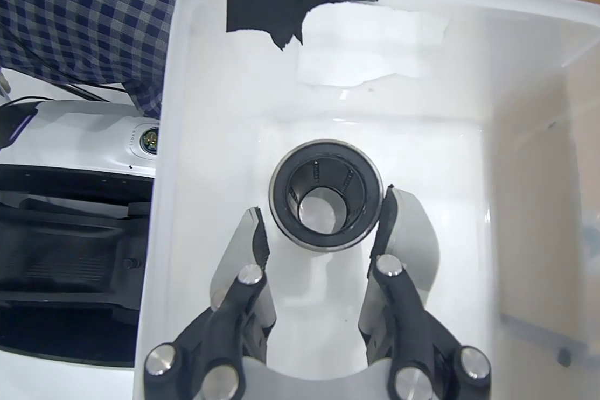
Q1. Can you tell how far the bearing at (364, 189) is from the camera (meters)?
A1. I'd say 0.114 m.

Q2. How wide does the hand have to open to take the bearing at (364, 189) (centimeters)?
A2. I'd put it at 4.9 cm.

